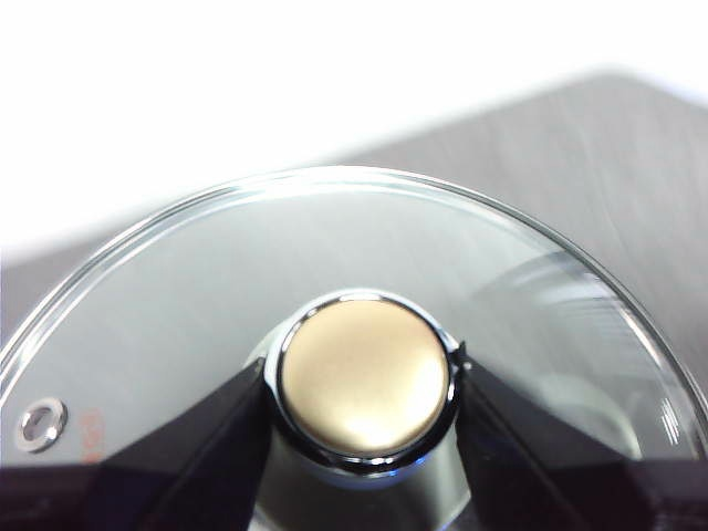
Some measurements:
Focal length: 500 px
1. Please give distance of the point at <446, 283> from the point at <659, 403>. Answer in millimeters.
Estimated: 365 millimeters.
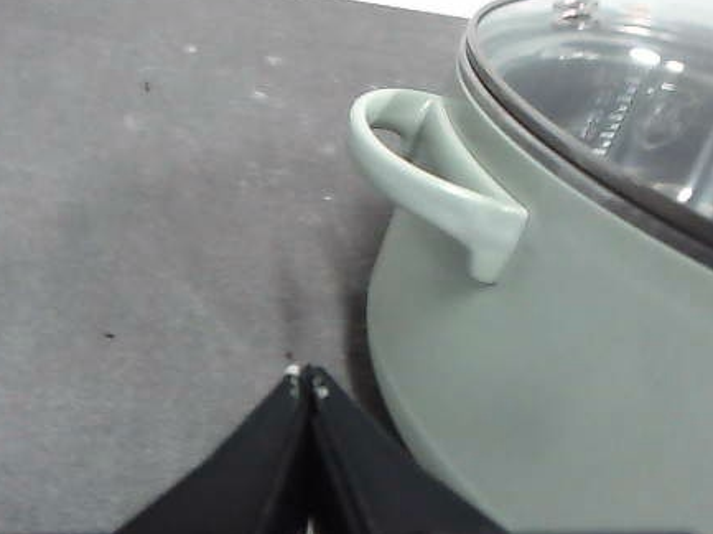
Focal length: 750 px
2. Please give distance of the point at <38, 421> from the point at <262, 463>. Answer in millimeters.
Estimated: 186 millimeters.
